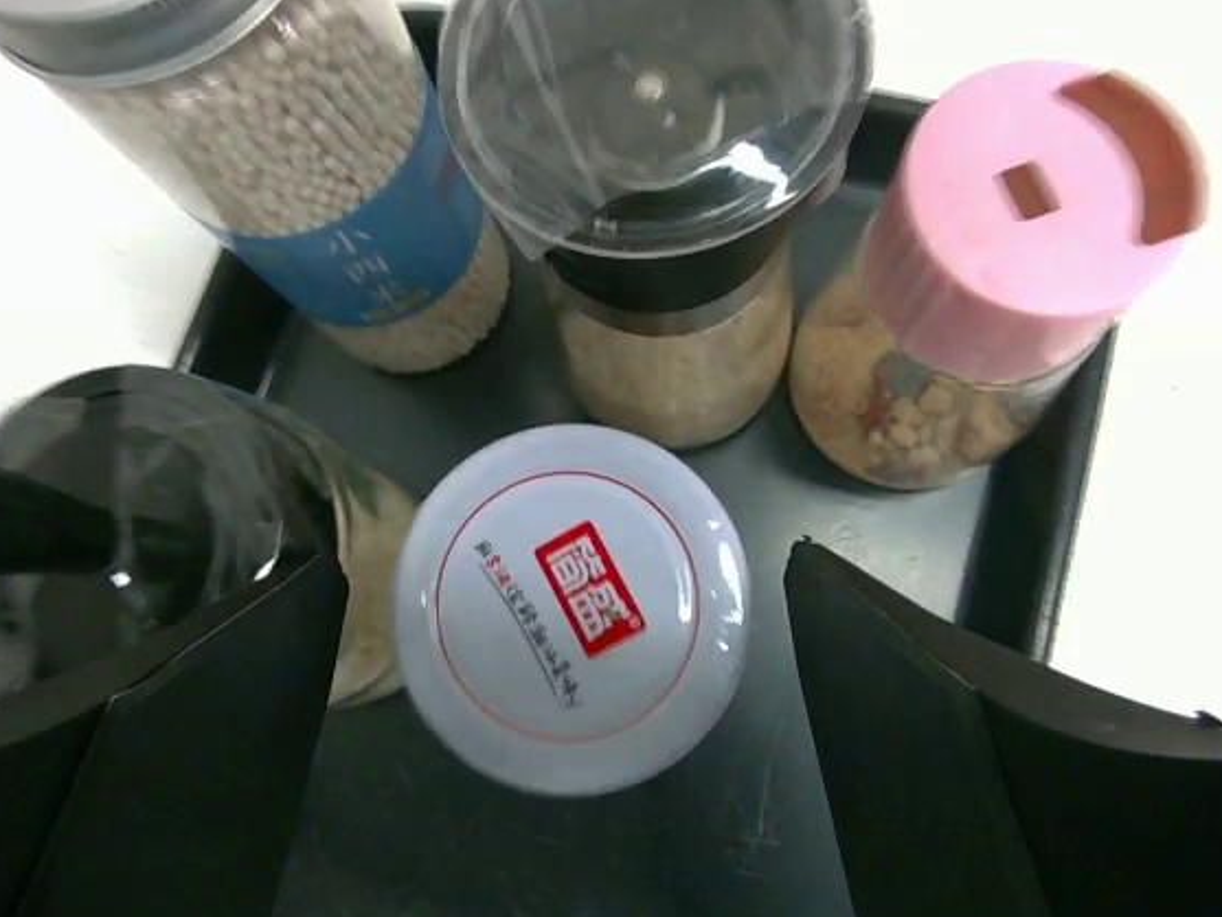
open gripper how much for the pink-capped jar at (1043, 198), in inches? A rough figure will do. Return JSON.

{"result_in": 2}

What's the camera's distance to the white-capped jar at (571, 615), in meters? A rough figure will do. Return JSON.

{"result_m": 0.14}

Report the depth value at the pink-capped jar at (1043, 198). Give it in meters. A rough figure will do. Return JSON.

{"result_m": 0.14}

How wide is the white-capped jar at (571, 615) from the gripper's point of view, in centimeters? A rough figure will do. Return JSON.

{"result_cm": 6}

